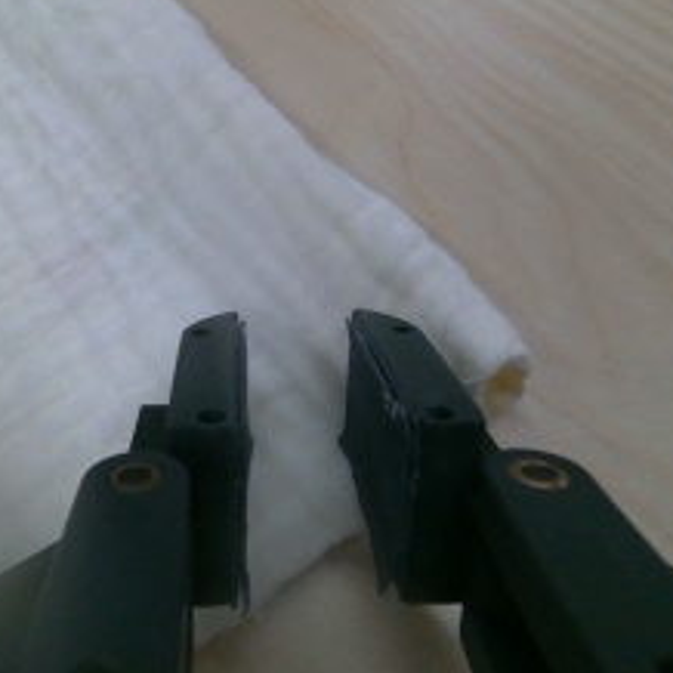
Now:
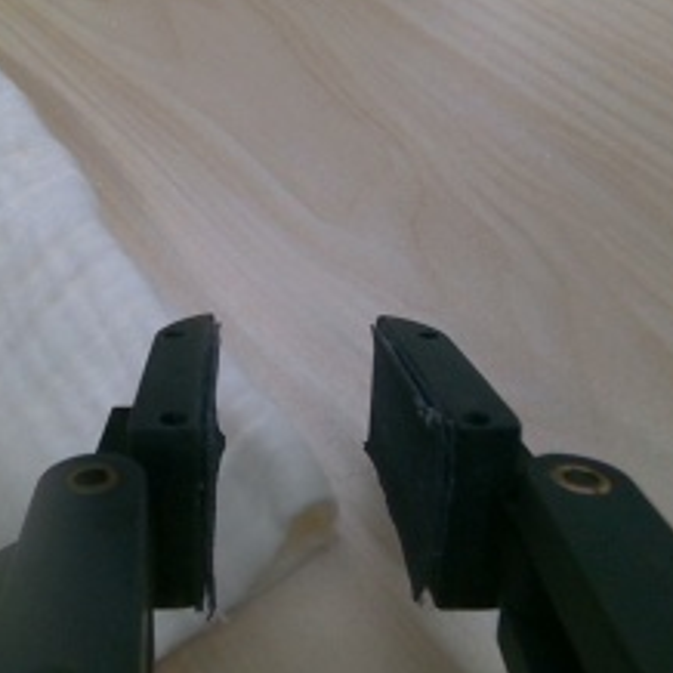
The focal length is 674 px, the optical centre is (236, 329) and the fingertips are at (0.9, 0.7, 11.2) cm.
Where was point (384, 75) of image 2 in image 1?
out of view
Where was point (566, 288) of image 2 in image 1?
[569, 213]
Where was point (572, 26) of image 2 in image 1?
out of view
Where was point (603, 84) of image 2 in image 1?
[598, 0]
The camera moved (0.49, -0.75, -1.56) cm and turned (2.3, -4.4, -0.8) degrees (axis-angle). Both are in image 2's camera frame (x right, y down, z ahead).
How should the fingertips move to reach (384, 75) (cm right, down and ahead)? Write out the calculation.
In image 1: out of view, so can't triangulate
Estimated depth ≈ 17.2 cm
Right of the camera = (x - centre x) · depth / focal length = (384 - 236) · 17.2 / 674 = 3.8 cm
Down from the camera = (y - centre y) · depth / focal length = (75 - 329) · 17.2 / 674 = -6.5 cm
Offset = (right, down, depth) - fingertips = (3.8, -6.5, 17.2) - (0.9, 0.7, 11.2) = (2.9, -7.2, 6.0) cm
Is that point where the fingertips would close? no
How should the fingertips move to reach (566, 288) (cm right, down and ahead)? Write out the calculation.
In image 1: (569, 213)
Lens distortion: small
Without the rotation = (569, 213) rotated by (-2.3, 4.4, 0.8) degrees = (635, 242)
Parallax in x = 635 - 566 = 69 px
Pixels from centre = 635 - 236 = 399 px
Depth = (focal length · move right - pixels from centre · move ahead) / parallax = (674 · 0.49 - 399 · (-1.56)) / 69 = (330.26 - (-622.44)) / 69 = 952.7 / 69 = 13.8 cm
Right of the camera = (x - centre x) · depth / focal length = (566 - 236) · 13.8 / 674 = 6.8 cm
Down from the camera = (y - centre y) · depth / focal length = (288 - 329) · 13.8 / 674 = -0.8 cm
Offset = (right, down, depth) - fingertips = (6.8, -0.8, 13.8) - (0.9, 0.7, 11.2) = (5.9, -1.5, 2.6) cm
Is that point where the fingertips would close? no
